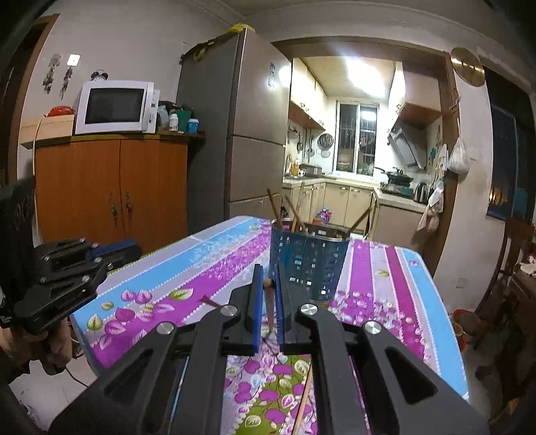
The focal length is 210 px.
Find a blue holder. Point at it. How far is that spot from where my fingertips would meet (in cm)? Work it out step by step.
Where the fingertips would meet: at (270, 278), depth ≈ 12.9 cm
Blue holder: at (311, 260), depth ≈ 36.1 cm
Ahead = object depth − fingertip depth = 36.1 − 12.9 = 23.2 cm
Right of the fingertips ≈ 7.6 cm
Down from the fingertips ≈ 3.4 cm
Total distance = √(ahead² + right² + down²) = √(23.2² + 7.6² + 3.4²) = 24.6 cm
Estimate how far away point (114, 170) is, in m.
0.681
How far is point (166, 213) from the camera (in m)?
0.998
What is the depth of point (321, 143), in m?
3.419
